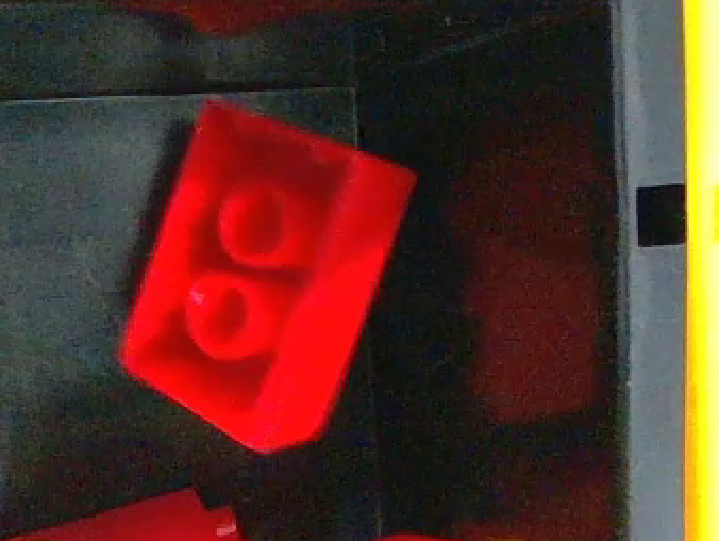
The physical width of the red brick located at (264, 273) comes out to 4.0 centimetres.
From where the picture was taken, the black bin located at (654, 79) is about 9.3 centimetres away.
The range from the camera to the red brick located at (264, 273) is 14.1 centimetres.
